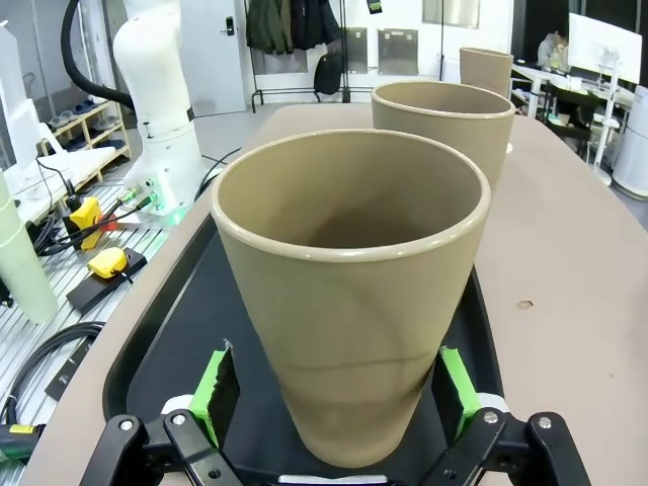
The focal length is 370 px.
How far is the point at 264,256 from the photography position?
3.42 inches

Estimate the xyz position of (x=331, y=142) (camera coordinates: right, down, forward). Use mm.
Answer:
(2, -44, 139)

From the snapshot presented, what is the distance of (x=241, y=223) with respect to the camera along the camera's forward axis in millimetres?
125

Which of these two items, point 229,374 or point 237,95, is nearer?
point 229,374

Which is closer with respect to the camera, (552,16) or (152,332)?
(152,332)

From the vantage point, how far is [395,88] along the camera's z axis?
21.7cm

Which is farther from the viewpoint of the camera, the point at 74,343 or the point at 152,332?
the point at 74,343

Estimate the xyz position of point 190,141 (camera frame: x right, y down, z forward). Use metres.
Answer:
(-0.261, -0.221, 0.655)

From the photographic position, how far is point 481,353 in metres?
0.227

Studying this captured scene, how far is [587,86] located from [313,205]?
122.09 inches

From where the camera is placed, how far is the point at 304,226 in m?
0.156

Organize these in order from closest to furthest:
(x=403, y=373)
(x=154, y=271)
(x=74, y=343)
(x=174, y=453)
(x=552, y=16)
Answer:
(x=174, y=453) < (x=403, y=373) < (x=154, y=271) < (x=74, y=343) < (x=552, y=16)

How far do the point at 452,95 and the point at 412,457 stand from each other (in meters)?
0.230

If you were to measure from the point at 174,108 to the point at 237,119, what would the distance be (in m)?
3.300

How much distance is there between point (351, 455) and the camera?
164 mm

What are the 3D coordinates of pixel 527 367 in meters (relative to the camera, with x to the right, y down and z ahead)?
(0.145, 0.080, 0.227)

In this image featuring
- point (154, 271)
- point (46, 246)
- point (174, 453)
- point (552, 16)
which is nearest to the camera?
point (174, 453)

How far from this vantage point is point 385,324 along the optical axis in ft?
0.309

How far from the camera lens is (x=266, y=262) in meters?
0.088

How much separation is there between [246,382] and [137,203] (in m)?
0.560

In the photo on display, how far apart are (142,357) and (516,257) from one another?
1.120 ft

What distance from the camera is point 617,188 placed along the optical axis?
7.302ft

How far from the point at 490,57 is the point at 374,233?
44.1 centimetres
